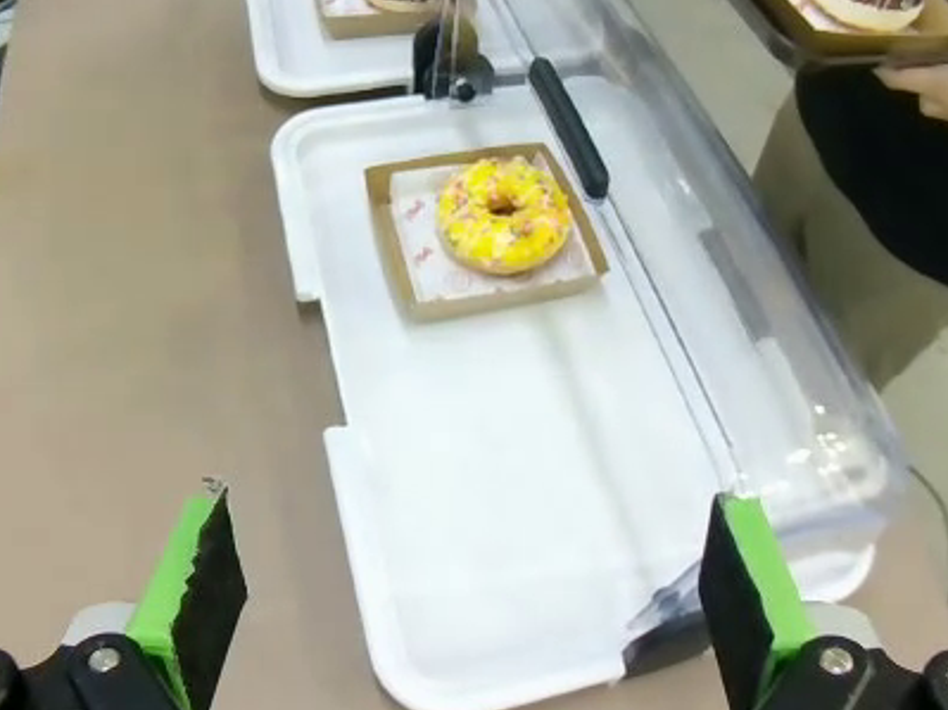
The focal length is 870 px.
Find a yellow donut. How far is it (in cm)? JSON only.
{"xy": [502, 214], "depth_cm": 61.0}
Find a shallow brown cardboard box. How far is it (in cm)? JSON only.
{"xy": [939, 29], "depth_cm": 49.4}
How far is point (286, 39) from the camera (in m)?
0.751
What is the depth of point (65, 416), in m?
0.525
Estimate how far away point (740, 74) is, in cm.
217.2
